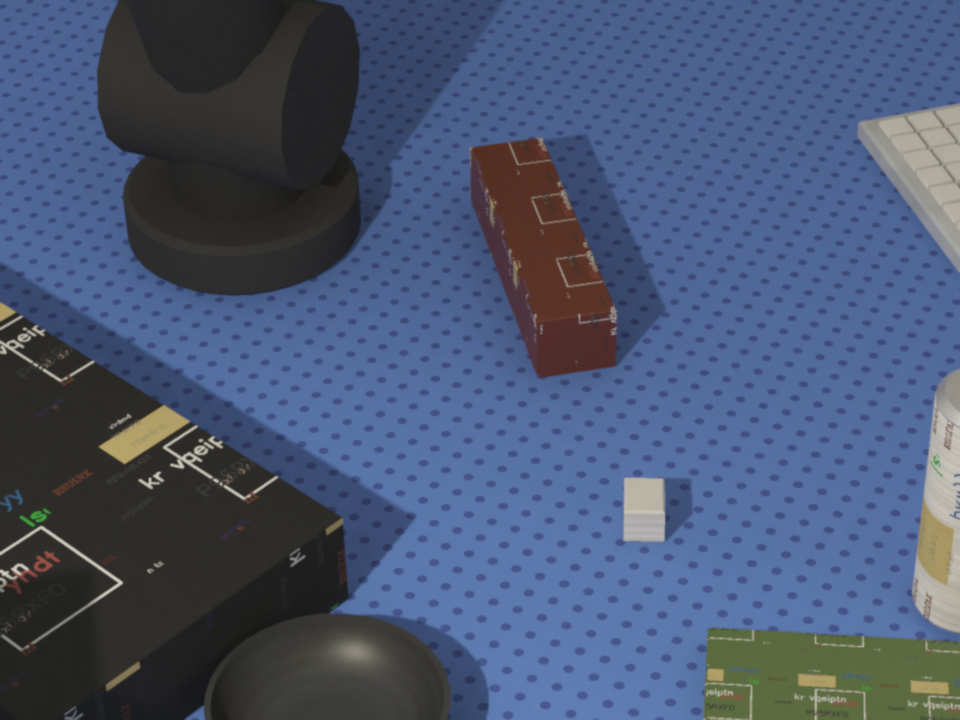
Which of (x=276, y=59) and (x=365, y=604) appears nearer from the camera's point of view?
(x=365, y=604)

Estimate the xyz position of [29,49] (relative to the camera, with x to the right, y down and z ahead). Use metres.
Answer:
(-0.299, -0.206, 1.682)

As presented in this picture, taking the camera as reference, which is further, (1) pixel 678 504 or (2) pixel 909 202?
(2) pixel 909 202

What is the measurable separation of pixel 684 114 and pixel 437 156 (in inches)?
6.37

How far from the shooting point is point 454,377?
4.593ft

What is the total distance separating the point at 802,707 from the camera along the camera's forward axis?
1183 millimetres

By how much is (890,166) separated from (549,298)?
269 millimetres

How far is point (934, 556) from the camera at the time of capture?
1.211 m

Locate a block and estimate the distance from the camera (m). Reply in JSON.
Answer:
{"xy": [644, 509], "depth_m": 1.279}

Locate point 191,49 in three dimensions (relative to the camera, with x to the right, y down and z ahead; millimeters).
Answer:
(-156, -168, 1367)

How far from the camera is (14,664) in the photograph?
1.153 metres

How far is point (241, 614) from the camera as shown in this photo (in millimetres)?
1199

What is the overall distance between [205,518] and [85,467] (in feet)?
0.244

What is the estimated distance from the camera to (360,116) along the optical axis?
5.282 ft

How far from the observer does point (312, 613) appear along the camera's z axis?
124.4cm

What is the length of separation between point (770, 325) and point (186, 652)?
422mm

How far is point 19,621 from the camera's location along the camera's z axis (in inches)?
46.28

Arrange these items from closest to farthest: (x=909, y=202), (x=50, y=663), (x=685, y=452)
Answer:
1. (x=50, y=663)
2. (x=685, y=452)
3. (x=909, y=202)
